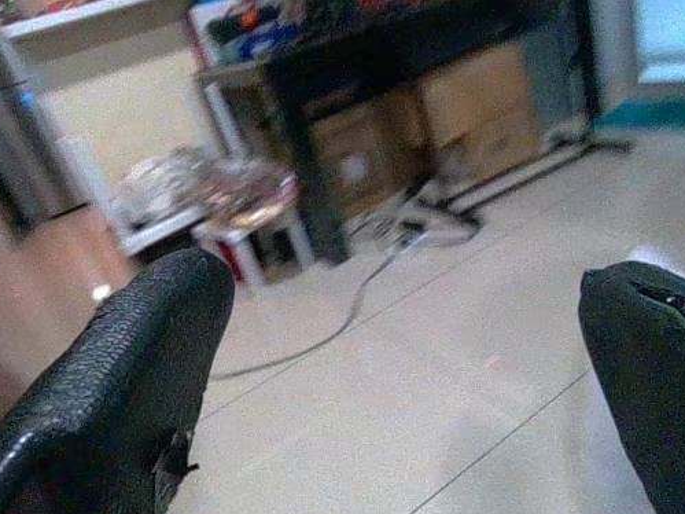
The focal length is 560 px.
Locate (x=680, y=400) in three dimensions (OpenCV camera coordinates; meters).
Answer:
(0.044, 0.019, 0.072)

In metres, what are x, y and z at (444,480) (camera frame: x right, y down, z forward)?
(0.180, 0.392, 0.995)

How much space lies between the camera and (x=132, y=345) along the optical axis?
2.70 inches

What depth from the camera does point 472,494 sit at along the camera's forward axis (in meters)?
0.954

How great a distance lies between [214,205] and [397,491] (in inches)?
39.83

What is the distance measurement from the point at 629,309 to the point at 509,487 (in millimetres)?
969

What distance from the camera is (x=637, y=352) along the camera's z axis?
8.2 centimetres

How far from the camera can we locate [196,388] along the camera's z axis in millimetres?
87

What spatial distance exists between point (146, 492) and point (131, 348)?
0.063 ft

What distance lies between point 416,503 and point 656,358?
38.98 inches

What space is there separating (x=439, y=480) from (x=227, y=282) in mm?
996

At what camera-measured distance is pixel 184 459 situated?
8.2cm

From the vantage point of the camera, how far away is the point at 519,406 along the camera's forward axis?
42.54 inches

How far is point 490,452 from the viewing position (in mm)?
1011

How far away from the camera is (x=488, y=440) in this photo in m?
1.036

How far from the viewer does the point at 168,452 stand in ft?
0.249

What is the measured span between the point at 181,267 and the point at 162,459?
2.8 centimetres

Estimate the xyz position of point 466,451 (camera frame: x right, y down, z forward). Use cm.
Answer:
(22.7, 35.4, 103.1)
